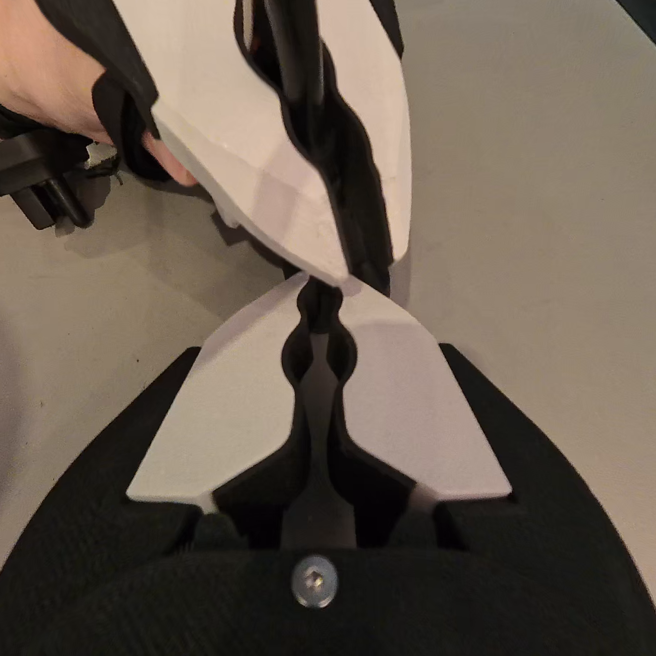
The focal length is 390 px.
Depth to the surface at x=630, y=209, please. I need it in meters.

0.18

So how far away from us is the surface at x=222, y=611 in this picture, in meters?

0.05

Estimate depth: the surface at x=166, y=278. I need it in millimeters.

177

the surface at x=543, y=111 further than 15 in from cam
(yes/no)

no

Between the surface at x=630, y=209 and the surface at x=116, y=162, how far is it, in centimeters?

25

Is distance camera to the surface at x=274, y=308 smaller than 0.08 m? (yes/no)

no

